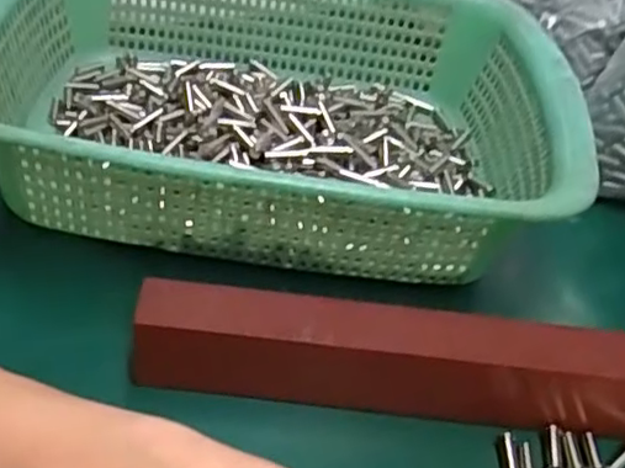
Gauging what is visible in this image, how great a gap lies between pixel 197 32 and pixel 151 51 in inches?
1.28

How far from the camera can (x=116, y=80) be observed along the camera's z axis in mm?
452

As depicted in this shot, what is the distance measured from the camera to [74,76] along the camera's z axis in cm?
44.5

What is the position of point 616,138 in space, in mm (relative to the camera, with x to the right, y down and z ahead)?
(168, -52, 444)

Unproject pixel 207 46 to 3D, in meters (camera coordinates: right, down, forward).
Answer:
(-0.069, -0.119, 0.485)

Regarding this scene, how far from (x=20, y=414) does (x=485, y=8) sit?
14.21 inches

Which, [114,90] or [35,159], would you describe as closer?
[35,159]

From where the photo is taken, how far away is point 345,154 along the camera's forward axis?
0.381 meters

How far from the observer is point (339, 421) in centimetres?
30.7

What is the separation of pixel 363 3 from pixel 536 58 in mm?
113

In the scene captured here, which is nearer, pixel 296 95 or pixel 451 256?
pixel 451 256

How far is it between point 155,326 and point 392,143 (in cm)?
18.9

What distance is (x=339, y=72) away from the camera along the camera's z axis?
1.632ft

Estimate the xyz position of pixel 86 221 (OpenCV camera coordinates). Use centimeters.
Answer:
(-10.5, -0.6, 34.1)

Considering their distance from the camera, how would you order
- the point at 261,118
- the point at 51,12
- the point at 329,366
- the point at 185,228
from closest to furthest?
the point at 329,366
the point at 185,228
the point at 261,118
the point at 51,12

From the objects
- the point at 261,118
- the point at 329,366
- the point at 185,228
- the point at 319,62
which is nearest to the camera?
the point at 329,366

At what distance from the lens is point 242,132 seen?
38.0 cm

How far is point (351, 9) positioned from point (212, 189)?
207 mm

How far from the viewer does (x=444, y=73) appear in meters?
0.493

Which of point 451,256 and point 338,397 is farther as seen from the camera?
point 451,256

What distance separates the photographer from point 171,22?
482 millimetres

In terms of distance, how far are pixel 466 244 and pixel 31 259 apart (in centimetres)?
20.6

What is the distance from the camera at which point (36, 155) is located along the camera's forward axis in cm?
31.1
